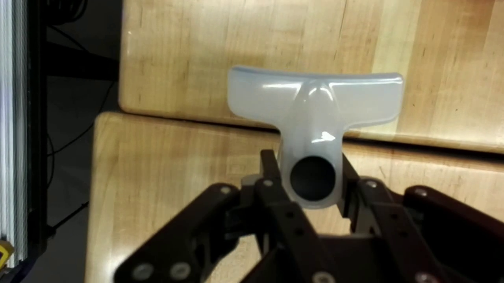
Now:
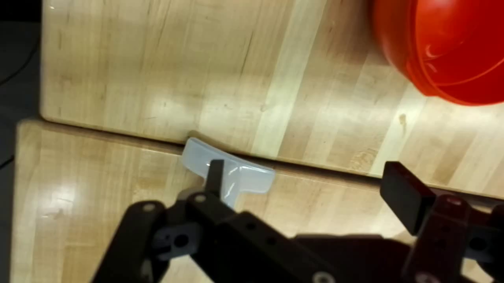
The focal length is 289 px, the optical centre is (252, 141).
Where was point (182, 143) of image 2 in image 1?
hidden
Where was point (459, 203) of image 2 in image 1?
on the gripper
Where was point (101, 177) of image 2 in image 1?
[184, 176]
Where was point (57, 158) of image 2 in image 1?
[136, 155]
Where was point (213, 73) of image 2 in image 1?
[306, 34]
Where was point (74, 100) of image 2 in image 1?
[155, 83]
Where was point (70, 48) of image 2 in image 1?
[151, 24]
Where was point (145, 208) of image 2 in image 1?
on the gripper
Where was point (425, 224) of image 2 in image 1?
on the gripper
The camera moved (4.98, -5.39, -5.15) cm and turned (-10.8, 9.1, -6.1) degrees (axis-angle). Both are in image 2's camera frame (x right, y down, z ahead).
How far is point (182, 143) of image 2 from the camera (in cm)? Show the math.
Same point in image 1: hidden, so can't triangulate
Depth by eye: about 26.3 cm
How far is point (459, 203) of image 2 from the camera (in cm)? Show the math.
Same point in image 1: it moves with the camera, so can't triangulate
Depth by eye: about 11.4 cm
